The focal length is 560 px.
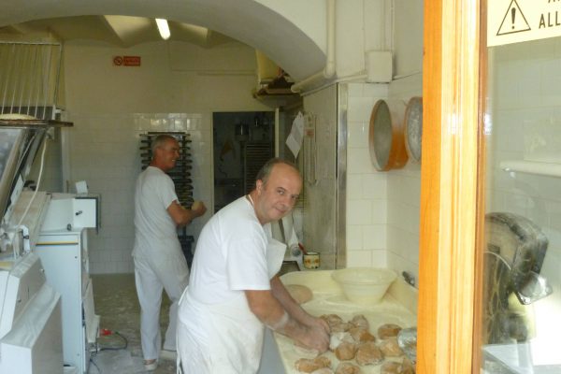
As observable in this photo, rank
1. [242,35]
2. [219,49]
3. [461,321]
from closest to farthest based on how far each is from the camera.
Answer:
[461,321], [242,35], [219,49]

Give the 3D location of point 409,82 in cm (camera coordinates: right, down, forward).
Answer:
(63, -51, 277)

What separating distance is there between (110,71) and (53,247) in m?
3.63

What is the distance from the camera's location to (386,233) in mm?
3201

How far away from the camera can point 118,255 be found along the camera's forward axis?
6863mm

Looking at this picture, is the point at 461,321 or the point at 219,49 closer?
the point at 461,321

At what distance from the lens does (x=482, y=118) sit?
0.77 m

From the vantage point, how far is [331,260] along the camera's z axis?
334 centimetres

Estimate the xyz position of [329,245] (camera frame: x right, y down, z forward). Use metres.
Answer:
(0.29, 0.35, 3.37)

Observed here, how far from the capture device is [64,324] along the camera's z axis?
3.64 meters

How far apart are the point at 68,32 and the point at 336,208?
440cm

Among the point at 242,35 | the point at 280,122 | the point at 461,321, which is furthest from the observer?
the point at 280,122

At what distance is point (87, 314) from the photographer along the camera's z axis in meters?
3.74

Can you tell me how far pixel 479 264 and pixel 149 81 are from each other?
638 cm

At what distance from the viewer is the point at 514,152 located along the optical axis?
1.02m

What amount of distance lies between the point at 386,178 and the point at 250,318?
124cm

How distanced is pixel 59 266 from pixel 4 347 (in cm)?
135

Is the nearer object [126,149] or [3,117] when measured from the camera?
[3,117]

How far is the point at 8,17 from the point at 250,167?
3.77 meters

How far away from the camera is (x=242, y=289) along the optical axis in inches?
84.3

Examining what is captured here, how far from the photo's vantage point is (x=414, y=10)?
2752 millimetres

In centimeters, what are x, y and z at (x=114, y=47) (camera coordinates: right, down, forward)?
(-197, -166, 668)

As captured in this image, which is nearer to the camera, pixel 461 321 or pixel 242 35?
pixel 461 321
